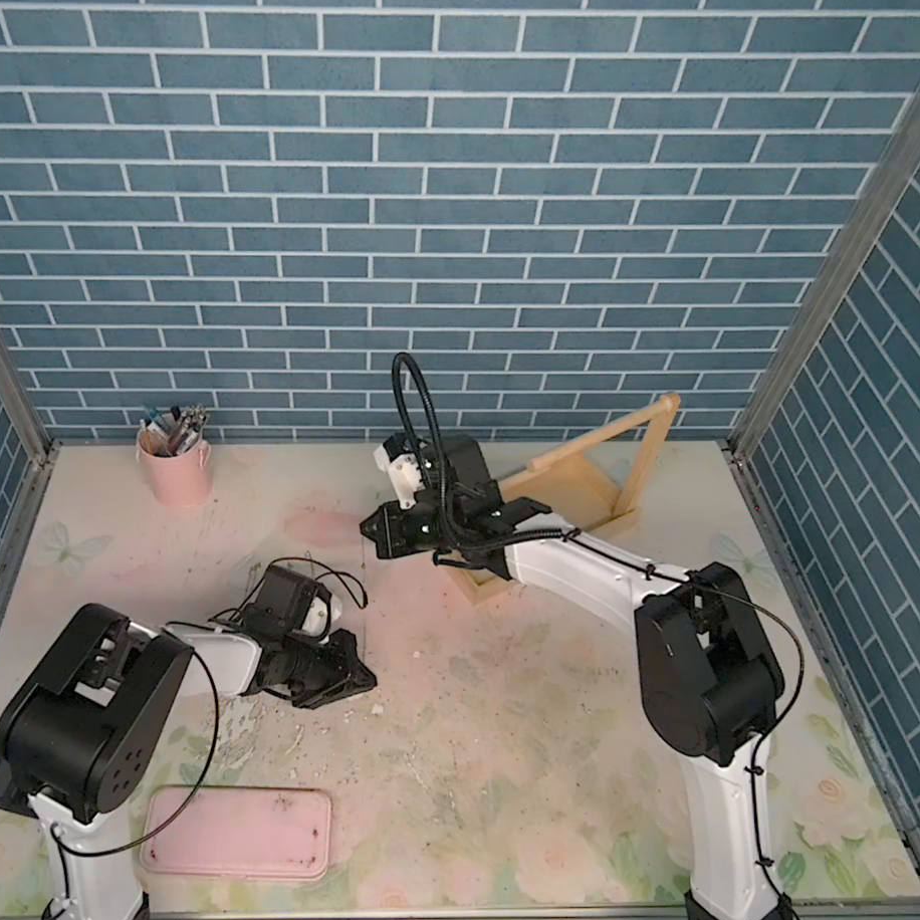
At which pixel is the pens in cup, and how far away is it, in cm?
(179, 429), 102.3 cm
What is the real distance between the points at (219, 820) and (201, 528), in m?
0.443
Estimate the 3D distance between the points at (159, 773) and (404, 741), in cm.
29.8
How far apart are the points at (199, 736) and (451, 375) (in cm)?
65.0
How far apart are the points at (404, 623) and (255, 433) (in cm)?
44.6
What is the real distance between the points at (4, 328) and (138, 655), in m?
0.748
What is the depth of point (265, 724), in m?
0.926
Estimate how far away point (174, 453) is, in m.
1.065
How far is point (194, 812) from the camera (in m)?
0.829
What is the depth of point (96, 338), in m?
1.116
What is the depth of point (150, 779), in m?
0.883
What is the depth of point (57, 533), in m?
1.117
